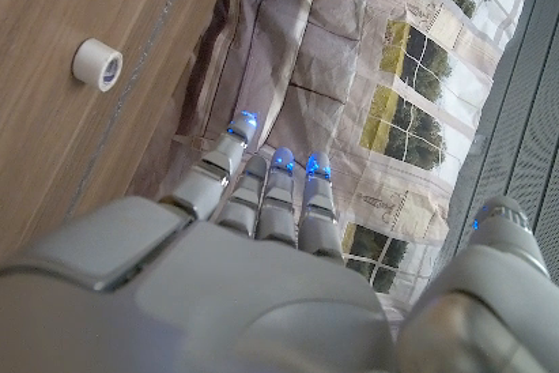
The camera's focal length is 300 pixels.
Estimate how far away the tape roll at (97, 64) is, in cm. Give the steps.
True size ≈ 4.0 cm
Edges: (87, 84), (106, 45)
Apparent size = sqrt((106 - 87)^2 + (84 - 45)^2) = 43 px
Distance = focal length * true size / apparent size = 300 * 4.0 / 43 = 27.9 cm
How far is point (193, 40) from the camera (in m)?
0.669
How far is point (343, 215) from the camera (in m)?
0.812
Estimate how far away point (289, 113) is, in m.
0.763
